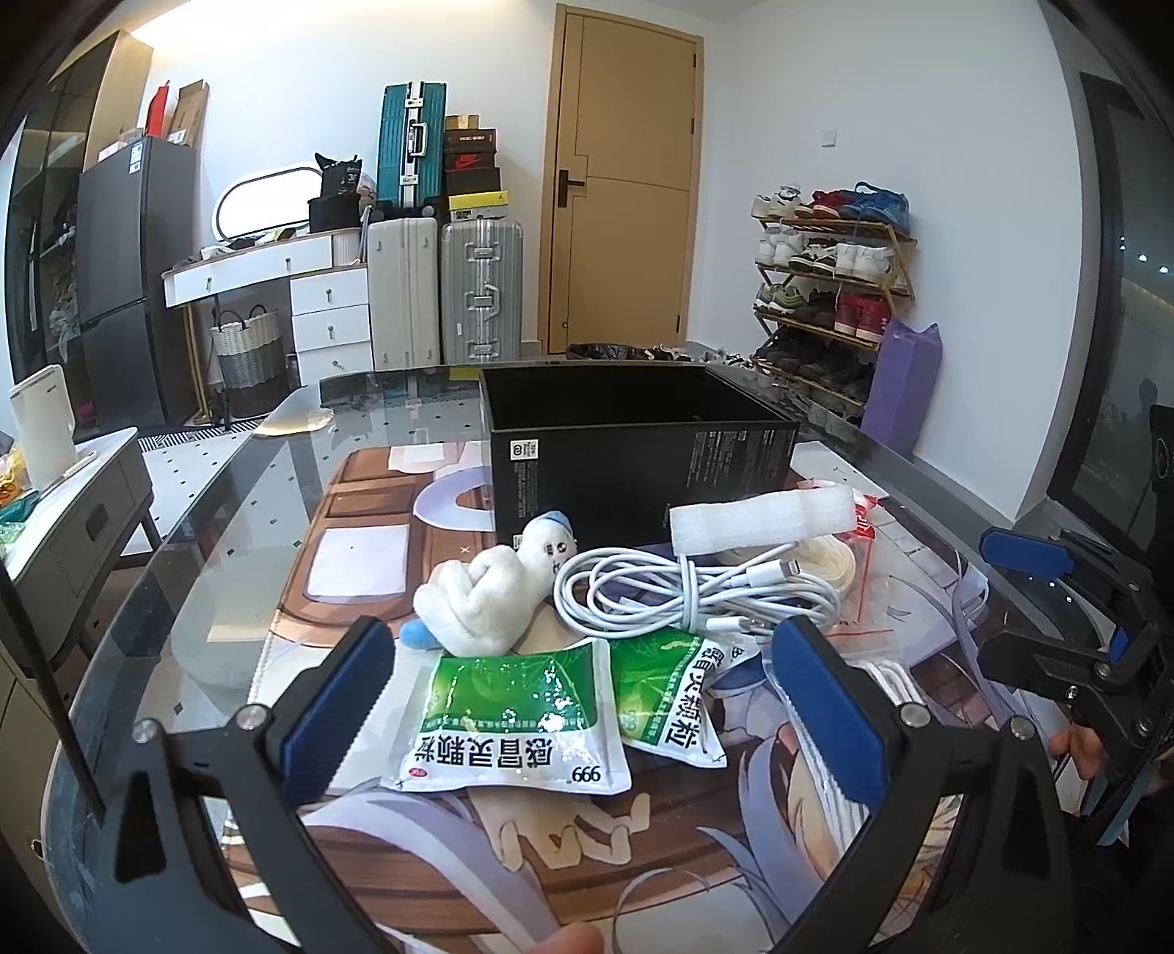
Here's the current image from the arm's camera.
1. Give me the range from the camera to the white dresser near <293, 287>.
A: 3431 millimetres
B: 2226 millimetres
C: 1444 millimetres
C
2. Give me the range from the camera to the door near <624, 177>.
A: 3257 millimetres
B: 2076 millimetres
B
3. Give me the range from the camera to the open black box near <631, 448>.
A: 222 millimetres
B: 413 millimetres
A
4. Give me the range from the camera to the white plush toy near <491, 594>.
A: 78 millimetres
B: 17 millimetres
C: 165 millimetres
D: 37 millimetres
C
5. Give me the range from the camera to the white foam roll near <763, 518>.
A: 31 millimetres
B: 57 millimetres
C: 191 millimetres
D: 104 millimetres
C
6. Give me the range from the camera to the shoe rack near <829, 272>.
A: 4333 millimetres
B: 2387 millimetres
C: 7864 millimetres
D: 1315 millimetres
D
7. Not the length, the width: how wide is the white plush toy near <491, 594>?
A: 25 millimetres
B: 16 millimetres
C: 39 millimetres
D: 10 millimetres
C
